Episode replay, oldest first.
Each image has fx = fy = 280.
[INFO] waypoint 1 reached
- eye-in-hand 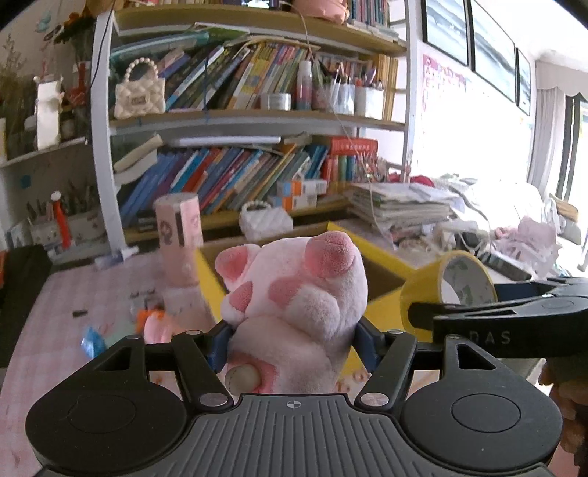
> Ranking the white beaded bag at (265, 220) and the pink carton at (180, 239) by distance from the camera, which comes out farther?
white beaded bag
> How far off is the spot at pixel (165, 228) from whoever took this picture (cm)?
44.8
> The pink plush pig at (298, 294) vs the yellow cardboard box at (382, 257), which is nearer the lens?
pink plush pig
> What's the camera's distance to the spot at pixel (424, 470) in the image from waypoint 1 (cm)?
3.5
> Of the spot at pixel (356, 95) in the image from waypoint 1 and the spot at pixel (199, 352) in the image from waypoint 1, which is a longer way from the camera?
spot at pixel (356, 95) in the image from waypoint 1
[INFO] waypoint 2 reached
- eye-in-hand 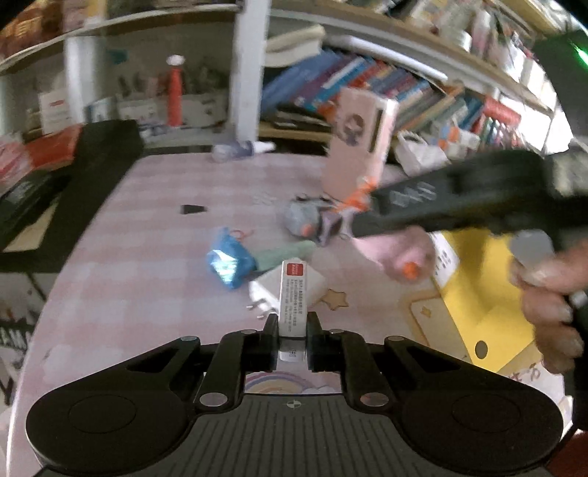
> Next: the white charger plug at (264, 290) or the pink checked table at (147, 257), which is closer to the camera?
white charger plug
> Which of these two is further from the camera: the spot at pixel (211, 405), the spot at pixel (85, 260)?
spot at pixel (85, 260)
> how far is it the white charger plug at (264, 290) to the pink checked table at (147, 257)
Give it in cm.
14.3
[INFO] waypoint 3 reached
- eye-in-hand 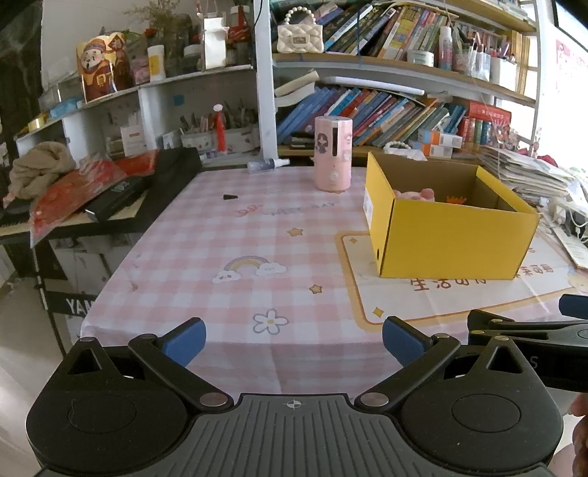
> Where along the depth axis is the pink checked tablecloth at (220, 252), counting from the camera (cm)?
42.6
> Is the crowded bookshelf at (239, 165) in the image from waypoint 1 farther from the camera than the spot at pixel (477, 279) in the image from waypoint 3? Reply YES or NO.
YES
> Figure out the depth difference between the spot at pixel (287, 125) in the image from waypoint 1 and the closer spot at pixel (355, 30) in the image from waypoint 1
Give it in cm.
24.2
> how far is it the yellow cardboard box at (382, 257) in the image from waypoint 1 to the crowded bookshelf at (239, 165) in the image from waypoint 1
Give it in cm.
52.0
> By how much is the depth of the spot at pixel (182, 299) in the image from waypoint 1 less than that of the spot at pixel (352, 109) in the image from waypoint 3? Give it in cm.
29.0
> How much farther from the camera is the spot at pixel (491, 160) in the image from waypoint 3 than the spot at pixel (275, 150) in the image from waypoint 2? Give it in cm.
11.0
